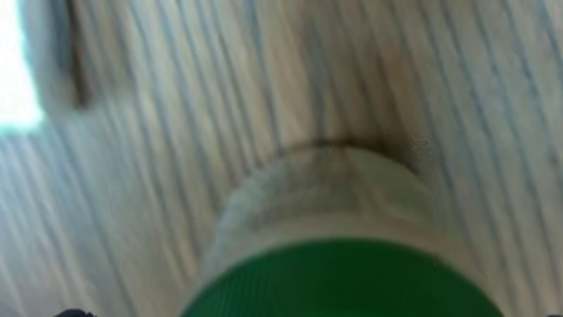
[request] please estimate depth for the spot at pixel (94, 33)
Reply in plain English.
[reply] The spot at pixel (94, 33) appears at a camera distance of 15 centimeters.
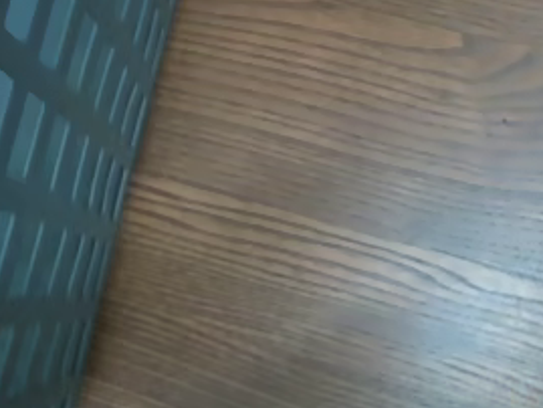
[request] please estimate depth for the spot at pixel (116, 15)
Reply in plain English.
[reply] The spot at pixel (116, 15) appears at a camera distance of 27 centimeters.
